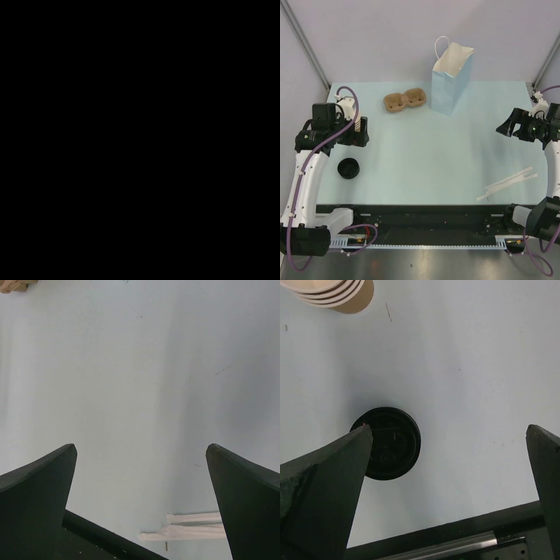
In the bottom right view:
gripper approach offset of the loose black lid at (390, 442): 3.9 in
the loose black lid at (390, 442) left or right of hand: left
